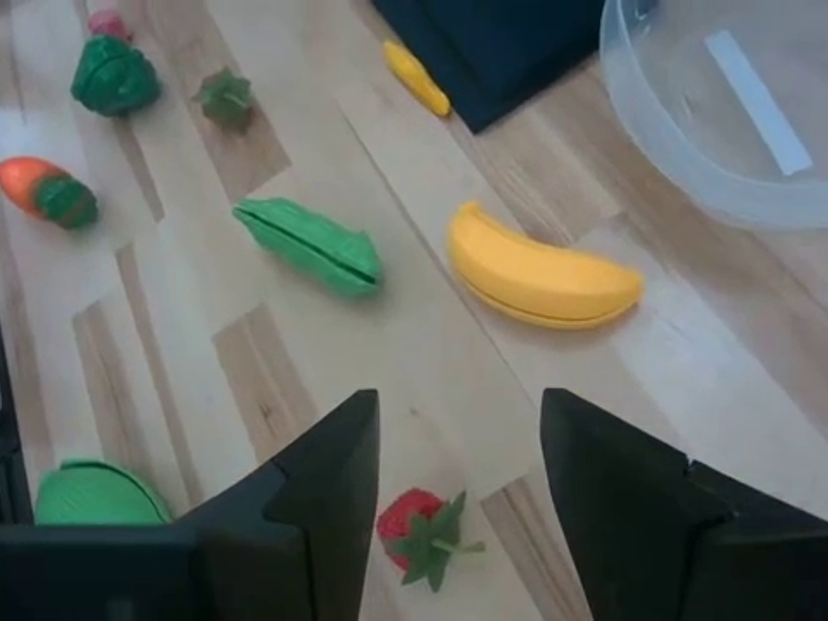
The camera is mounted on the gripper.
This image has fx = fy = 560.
If the robot picked up the yellow banana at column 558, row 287, it would carry it to the green pea pod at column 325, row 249 by moving it to the left in the frame.
In this shot, the vertical image direction of the green pea pod with respect to the strawberry at column 420, row 518 is up.
Horizontal move in the image needed to bring the strawberry at column 420, row 518 to the yellow banana: right.
Vertical direction of the yellow banana from the strawberry at column 420, row 518 in the frame: up
